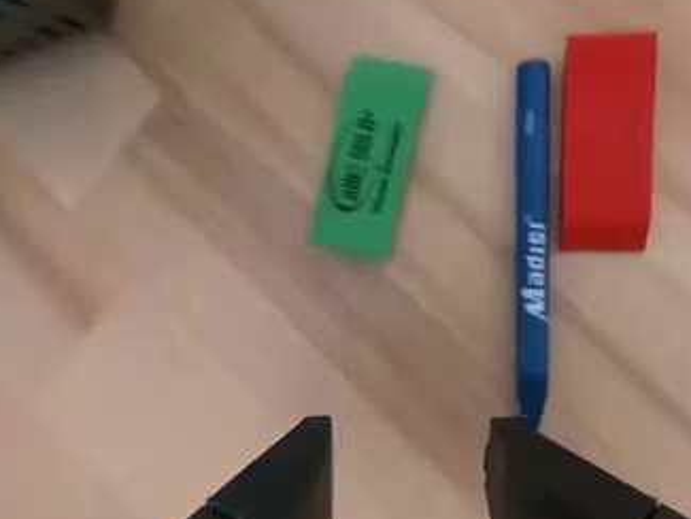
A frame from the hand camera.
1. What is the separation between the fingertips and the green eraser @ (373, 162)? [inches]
Close to 3.3 in.
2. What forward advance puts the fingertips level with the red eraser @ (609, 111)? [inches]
Estimated 2.8 in.
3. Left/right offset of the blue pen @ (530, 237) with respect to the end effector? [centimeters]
For the blue pen @ (530, 237): 3.2 cm to the right.
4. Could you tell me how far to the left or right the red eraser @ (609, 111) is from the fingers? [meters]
0.049 m to the right or so.
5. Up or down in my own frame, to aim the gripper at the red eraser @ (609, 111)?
In the gripper's own frame, pointing straight at the red eraser @ (609, 111) requires the gripper to move up.
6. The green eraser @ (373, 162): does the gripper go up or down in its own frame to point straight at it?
For pointing at the green eraser @ (373, 162), the required vertical shift in the end effector's frame is up.
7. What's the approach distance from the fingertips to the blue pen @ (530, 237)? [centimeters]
Close to 6.5 cm.
